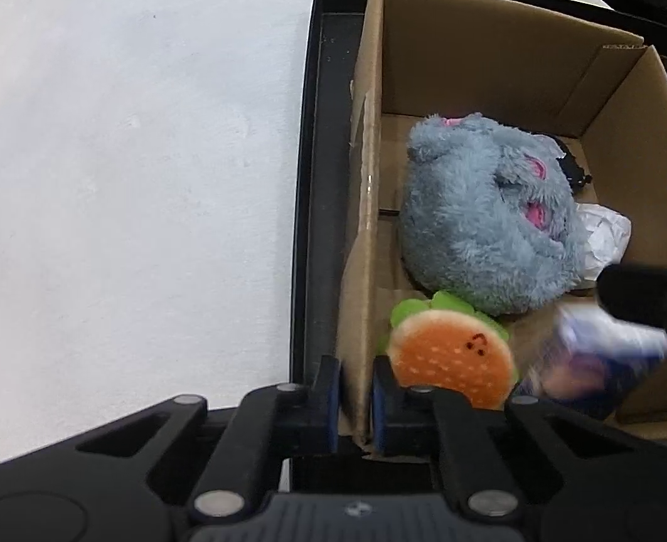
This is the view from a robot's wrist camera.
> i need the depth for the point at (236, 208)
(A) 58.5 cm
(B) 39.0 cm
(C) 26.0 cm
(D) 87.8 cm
(C)
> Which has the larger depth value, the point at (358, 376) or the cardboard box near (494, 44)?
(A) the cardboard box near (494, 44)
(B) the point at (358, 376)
(A)
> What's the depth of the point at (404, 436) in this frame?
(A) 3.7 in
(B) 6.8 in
(A)
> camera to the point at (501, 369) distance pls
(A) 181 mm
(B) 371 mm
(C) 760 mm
(A)
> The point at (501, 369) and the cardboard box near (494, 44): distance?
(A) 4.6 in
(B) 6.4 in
(B)
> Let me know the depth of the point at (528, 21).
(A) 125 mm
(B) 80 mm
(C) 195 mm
(C)
